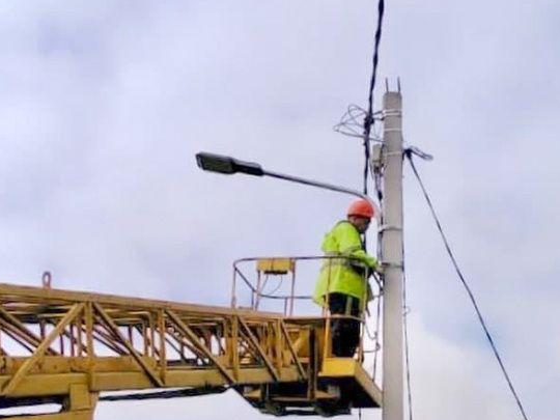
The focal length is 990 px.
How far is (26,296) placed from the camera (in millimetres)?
8381

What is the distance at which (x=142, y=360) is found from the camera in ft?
32.5

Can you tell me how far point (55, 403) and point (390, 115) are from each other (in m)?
5.84

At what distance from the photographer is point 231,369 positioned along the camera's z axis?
1128cm

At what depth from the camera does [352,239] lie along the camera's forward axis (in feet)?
42.2

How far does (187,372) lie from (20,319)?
1822mm

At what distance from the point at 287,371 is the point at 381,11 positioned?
4535mm

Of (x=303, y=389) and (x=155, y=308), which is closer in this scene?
(x=155, y=308)

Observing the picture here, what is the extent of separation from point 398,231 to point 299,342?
1910mm

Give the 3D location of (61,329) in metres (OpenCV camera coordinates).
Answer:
(-1.92, 1.05, 8.76)

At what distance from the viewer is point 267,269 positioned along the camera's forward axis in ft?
42.4

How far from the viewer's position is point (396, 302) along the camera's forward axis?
1204 cm

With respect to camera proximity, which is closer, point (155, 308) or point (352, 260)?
point (155, 308)

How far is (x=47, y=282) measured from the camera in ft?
29.1

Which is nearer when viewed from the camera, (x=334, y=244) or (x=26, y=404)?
(x=26, y=404)

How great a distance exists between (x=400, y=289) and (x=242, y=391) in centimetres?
257

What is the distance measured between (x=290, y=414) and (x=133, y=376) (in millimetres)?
4174

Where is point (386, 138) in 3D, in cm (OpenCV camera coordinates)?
(137, -92, 1266)

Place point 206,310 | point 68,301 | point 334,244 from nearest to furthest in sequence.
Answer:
point 68,301 < point 206,310 < point 334,244

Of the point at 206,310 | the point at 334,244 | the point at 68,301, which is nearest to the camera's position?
the point at 68,301

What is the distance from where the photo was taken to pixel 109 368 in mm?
9617

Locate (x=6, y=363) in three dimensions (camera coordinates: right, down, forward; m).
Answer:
(-2.38, 1.34, 8.71)

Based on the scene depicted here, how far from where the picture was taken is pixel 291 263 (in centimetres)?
1286
